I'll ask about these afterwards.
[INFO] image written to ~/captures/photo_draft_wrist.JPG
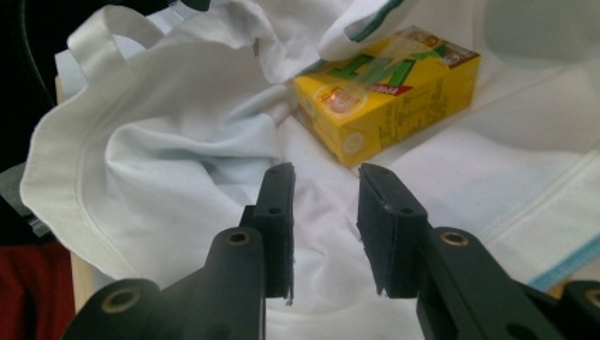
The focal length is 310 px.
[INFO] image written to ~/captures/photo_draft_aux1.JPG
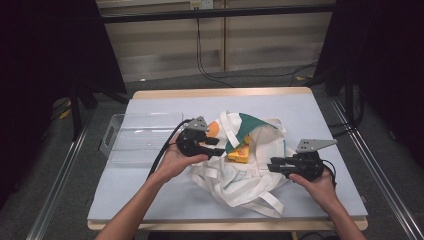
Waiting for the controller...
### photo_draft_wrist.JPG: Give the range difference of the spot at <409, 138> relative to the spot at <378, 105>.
How much farther the spot at <409, 138> is than the spot at <378, 105> from the camera: 2.9 cm.

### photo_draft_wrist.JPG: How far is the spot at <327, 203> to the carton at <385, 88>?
The actual distance between the spot at <327, 203> and the carton at <385, 88> is close to 8.0 cm.

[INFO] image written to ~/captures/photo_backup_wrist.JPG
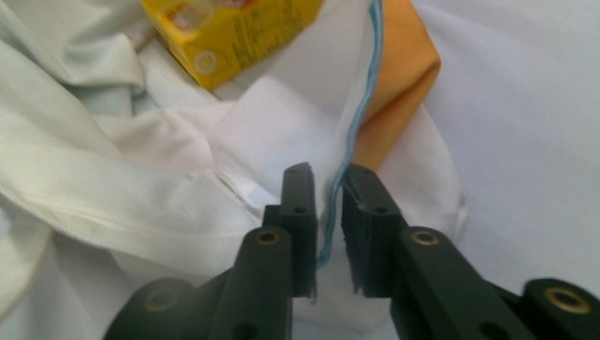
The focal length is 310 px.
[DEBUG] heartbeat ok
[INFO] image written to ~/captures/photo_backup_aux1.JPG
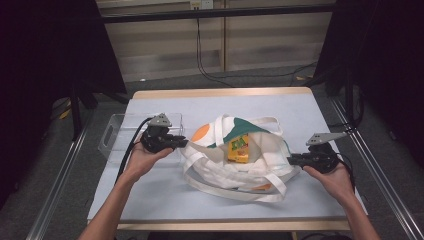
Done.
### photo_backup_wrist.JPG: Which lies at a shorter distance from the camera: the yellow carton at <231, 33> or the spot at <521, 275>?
In the depth comparison of the yellow carton at <231, 33> and the spot at <521, 275>, the closer one is the spot at <521, 275>.

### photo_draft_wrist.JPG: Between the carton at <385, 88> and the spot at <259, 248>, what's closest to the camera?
Of the carton at <385, 88> and the spot at <259, 248>, nearest the camera position is the spot at <259, 248>.

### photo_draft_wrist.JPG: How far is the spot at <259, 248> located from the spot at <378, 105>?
The distance separating the spot at <259, 248> and the spot at <378, 105> is roughly 14.0 cm.

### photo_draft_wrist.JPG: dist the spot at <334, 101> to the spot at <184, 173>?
Measured in 3D, the distance from the spot at <334, 101> to the spot at <184, 173> is 9.9 cm.

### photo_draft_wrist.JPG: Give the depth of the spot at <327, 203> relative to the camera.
The range from the camera to the spot at <327, 203> is 17.7 cm.

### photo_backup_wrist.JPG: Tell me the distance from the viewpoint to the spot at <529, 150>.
Looking through the camera, the spot at <529, 150> is about 17.1 cm away.

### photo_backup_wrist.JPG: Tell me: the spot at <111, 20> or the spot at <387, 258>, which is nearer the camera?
Comparing the spot at <111, 20> with the spot at <387, 258>, the nearer to the camera is the spot at <387, 258>.

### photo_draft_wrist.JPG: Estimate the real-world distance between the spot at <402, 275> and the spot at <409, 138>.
Taking depth into account, the spot at <402, 275> and the spot at <409, 138> are 15.3 cm apart.

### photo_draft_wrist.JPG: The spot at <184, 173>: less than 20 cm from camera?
yes

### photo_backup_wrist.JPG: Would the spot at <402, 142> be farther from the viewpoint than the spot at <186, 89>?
no

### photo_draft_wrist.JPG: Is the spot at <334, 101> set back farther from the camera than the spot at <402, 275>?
yes

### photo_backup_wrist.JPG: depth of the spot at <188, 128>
The range from the camera to the spot at <188, 128> is 17.8 cm.

